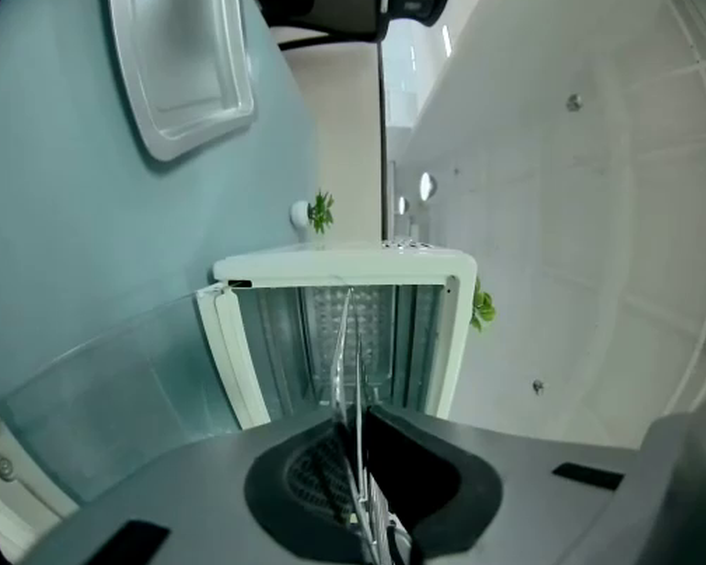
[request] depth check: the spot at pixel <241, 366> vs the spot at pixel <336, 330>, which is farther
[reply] The spot at pixel <336, 330>
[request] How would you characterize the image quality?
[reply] The image is somewhat soft, with wide-angle distortion toward its edges.
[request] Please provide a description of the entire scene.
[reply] A grey and black gripper extends into the view from the bottom edge, holding thin metal wires in front of an open white appliance with a glass door. A silver tray rests on a pale blue-green surface, and small green plants are visible near the appliance. A light-colored, glossy surface with a few small round fixtures fills the right side of the view.
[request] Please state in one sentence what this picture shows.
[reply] The picture shows a robotic gripper holding a wire rack in front of a small white oven with its glass door open, with a metal tray on the pale blue-green surface nearby.
